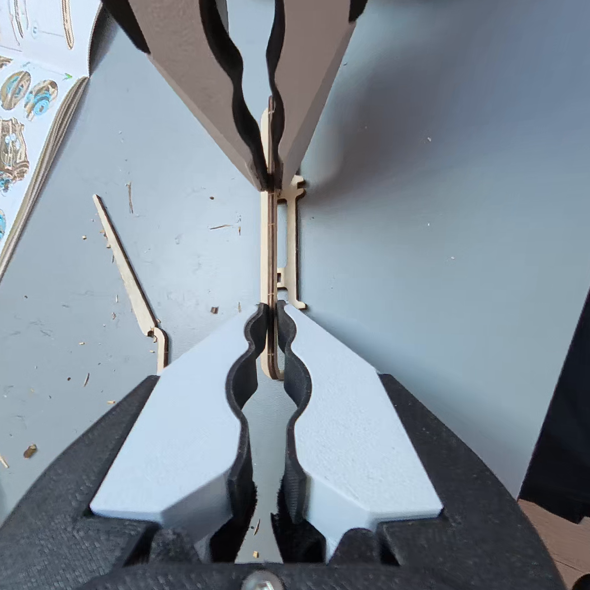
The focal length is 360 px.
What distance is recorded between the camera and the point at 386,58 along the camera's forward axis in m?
0.172

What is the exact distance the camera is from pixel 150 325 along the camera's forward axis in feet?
0.589

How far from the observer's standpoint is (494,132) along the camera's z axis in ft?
0.488

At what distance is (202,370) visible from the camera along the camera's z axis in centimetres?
9.4

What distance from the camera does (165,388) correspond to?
0.087m

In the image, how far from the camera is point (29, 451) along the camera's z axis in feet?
0.620

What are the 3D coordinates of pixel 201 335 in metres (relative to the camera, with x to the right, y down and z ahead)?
(-0.046, 0.022, 0.171)

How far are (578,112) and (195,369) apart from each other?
155 mm

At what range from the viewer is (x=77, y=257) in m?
0.213

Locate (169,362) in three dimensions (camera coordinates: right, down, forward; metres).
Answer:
(-0.064, 0.035, 0.174)

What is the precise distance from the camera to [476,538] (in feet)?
0.188

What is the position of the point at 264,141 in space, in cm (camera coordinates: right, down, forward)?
(-1.6, -6.9, 18.2)

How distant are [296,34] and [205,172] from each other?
0.304ft

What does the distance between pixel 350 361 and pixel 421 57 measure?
5.36 inches

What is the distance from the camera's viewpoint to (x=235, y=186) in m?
0.184
